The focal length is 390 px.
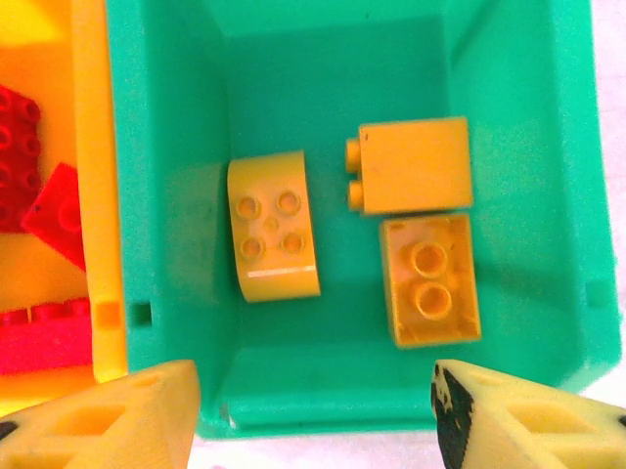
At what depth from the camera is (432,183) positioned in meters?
0.137

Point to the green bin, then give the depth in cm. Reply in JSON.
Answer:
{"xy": [176, 195], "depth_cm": 11.2}

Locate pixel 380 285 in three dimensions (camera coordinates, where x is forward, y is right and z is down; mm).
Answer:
(168, 32, 22)

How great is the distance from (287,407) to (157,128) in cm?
9.7

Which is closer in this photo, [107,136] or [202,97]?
[107,136]

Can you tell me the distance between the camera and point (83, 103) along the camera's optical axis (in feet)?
0.338

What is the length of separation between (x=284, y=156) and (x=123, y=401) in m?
0.110

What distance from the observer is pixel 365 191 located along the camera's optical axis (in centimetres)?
13.9

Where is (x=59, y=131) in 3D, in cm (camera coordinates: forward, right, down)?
(18.0, -11.8, -5.0)

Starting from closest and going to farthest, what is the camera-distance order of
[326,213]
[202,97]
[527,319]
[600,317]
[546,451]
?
[546,451], [600,317], [527,319], [202,97], [326,213]

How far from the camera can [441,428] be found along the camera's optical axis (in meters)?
0.088

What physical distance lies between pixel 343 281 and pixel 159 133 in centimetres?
9.9

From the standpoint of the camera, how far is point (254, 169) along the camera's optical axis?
0.504 ft

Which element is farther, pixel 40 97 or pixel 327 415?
pixel 40 97

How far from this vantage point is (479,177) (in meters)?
0.140

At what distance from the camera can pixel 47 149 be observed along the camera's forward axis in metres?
0.181

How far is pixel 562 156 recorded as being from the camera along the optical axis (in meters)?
0.095

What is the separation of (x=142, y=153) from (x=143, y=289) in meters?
0.035
